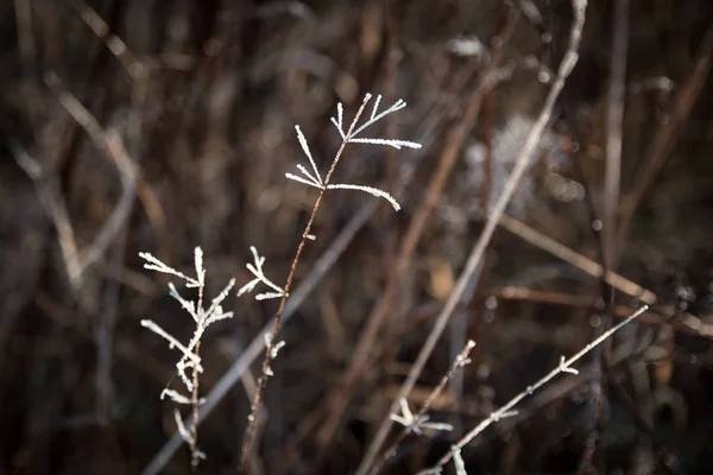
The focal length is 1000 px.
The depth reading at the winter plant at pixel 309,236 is 31.4 cm.
